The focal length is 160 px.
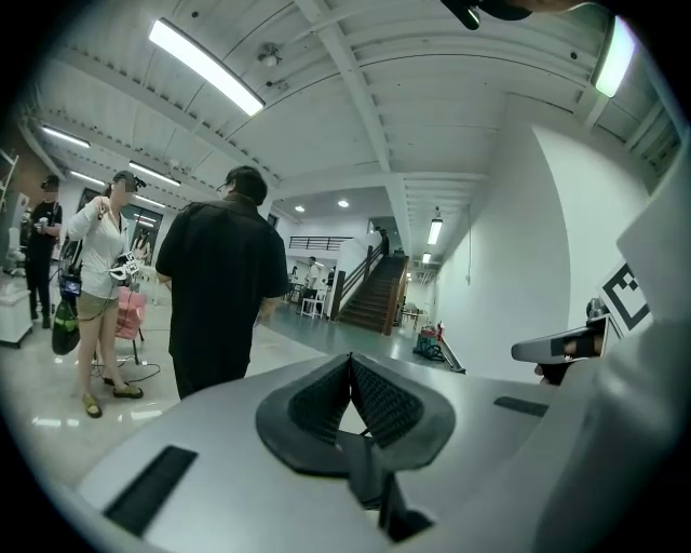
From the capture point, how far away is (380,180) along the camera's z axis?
198.7 centimetres

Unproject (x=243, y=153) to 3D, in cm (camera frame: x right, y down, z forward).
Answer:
(-157.6, -183.6, 189.8)

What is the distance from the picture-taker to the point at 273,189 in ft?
8.522

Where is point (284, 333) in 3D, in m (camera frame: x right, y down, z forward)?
(-0.990, 0.925, 2.400)

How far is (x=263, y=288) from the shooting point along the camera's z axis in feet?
2.006

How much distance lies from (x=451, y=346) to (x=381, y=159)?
3064mm

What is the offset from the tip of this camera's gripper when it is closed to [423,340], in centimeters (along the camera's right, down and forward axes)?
(122.9, 102.1, 229.3)

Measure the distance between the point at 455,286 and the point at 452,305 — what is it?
39.1cm

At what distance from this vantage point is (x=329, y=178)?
2194 mm

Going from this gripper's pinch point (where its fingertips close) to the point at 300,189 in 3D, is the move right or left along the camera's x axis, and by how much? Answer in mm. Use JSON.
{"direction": "left", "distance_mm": 787}

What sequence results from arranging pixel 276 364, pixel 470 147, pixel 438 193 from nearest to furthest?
pixel 470 147 → pixel 276 364 → pixel 438 193

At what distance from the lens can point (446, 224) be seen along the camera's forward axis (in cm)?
315.0

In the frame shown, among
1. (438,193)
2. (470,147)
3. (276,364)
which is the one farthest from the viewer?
(438,193)

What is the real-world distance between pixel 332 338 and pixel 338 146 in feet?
9.291

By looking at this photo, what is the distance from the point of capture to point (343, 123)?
4.614ft

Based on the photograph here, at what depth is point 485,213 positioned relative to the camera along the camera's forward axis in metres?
1.651

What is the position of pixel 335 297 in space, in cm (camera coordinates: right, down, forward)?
(-30.4, 57.7, 405.3)

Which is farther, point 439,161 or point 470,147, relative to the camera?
point 439,161

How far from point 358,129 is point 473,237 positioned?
86.63 inches

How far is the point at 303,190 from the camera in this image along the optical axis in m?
2.509

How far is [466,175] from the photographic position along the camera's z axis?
1.499m

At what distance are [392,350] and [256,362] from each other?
2.023 m

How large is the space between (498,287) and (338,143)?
2.404 meters

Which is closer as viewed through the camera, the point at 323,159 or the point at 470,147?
the point at 470,147

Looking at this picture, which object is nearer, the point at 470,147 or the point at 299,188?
the point at 470,147

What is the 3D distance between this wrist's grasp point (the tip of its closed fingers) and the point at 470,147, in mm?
2297

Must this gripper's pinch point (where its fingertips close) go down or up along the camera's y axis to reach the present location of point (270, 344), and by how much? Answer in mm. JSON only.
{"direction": "down", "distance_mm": 1048}
